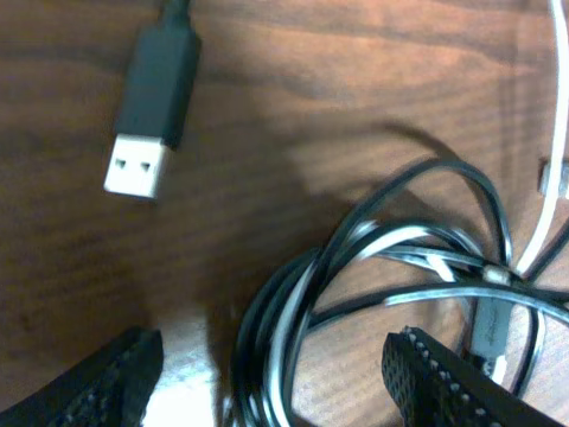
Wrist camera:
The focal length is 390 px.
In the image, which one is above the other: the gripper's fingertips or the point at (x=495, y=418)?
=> the gripper's fingertips
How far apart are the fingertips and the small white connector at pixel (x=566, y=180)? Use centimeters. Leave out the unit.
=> 15.8
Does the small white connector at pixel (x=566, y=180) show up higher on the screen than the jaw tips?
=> yes
